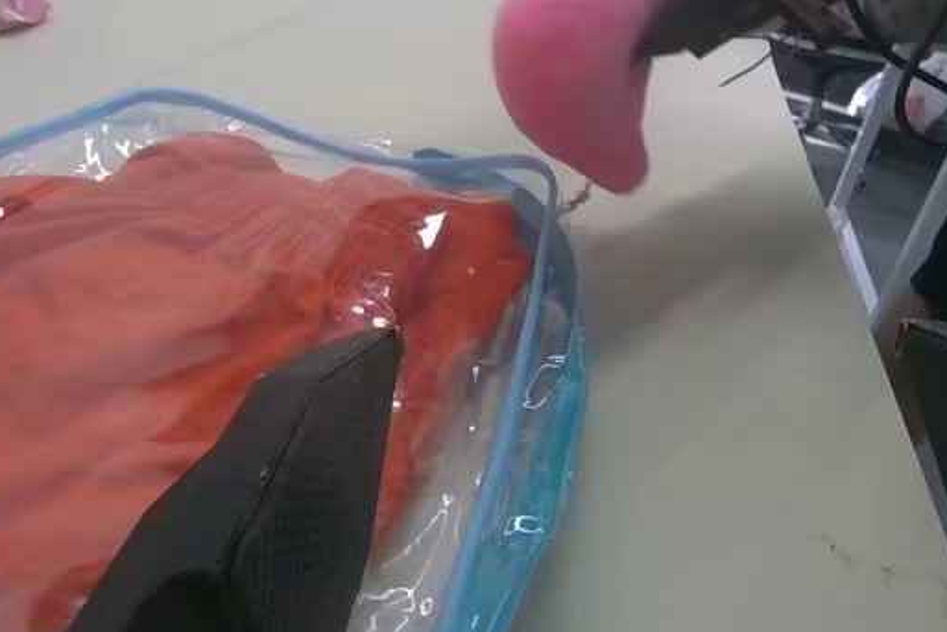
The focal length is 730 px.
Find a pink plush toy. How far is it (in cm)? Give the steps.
Position in the image: (573, 85)
Opposite edges: (493, 42), (648, 64)
Span in the image = sqrt((648 - 493)^2 + (64 - 42)^2) = 157 px
True span ≈ 6.0 cm
Depth = focal length * true span / span in the image = 730 * 6.0 / 157 = 27.9 cm
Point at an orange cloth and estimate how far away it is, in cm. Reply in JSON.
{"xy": [146, 289], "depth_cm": 19.2}
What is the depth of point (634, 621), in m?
0.165
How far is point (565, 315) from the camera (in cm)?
24.5
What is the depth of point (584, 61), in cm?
25.3
